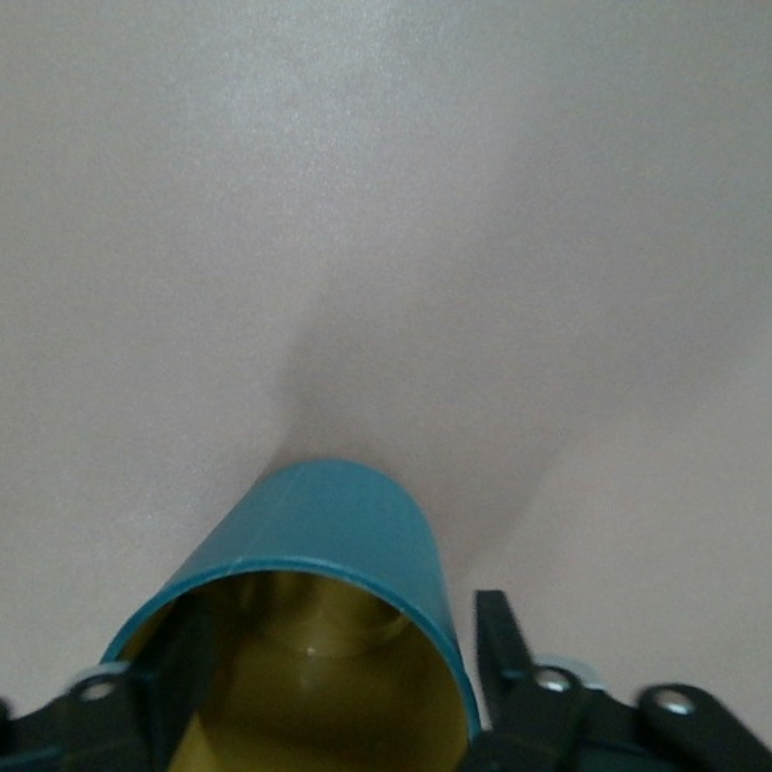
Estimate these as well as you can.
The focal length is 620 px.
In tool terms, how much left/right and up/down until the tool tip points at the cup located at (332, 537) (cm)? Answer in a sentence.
The move is 0.1 cm to the left and 2.7 cm up.

